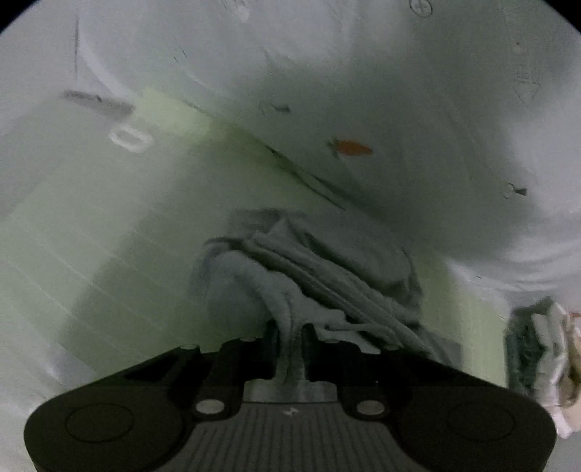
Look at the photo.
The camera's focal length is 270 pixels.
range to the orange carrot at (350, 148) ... 0.40 m
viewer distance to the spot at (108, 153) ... 0.38 m
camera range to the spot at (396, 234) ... 0.49 m
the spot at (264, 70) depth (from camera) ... 0.34 m
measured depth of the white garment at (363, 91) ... 0.31 m
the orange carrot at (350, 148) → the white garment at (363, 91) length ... 0.10 m
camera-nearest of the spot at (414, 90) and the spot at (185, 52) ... the spot at (414, 90)
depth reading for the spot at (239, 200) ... 0.43 m
